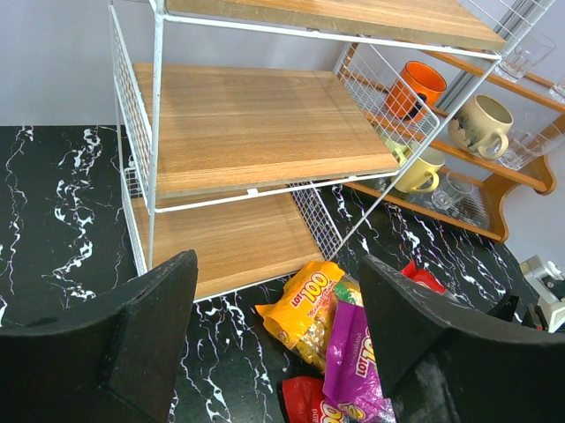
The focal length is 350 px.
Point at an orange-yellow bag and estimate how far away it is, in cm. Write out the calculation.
Location: (298, 319)
Edge pixels: (265, 304), (333, 318)
Size in pixels = √((333 - 265)² + (318 - 304)²) = 69 px
Physical size ≈ 10.1 cm
Depth = focal length · physical size / size in pixels = 350 · 10.1 / 69 = 51.2 cm
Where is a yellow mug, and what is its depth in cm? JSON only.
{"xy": [422, 171], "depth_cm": 70.2}
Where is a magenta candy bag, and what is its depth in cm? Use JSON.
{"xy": [351, 383], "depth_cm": 39.4}
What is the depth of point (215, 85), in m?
0.40
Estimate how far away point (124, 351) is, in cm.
7.6
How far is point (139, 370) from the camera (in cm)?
8.5
